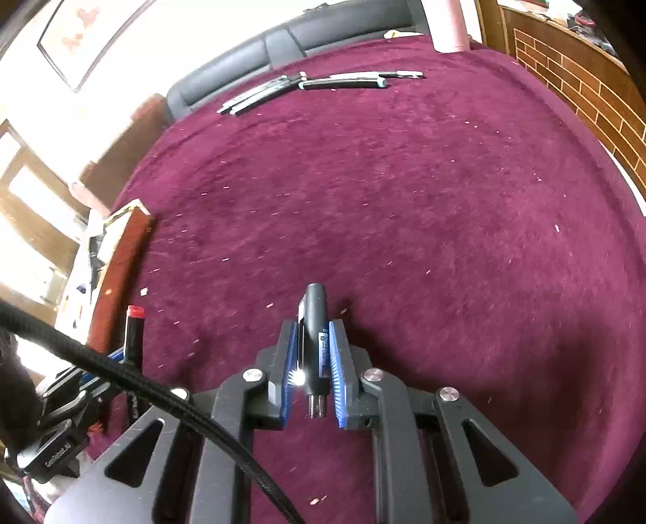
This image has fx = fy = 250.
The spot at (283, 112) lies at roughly 313 mm from the camera.
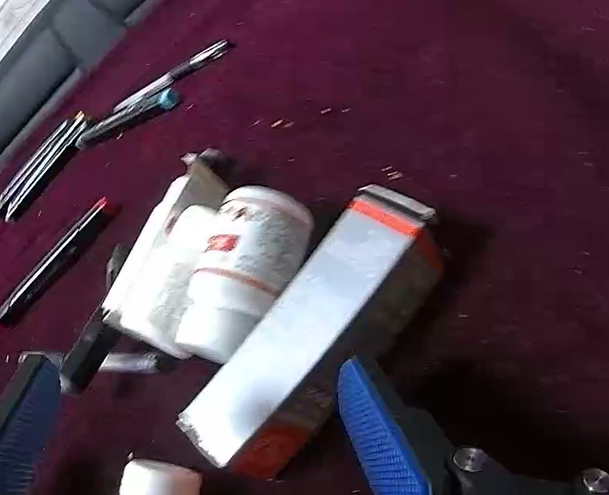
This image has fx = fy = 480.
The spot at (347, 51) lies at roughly 250 mm from the camera.
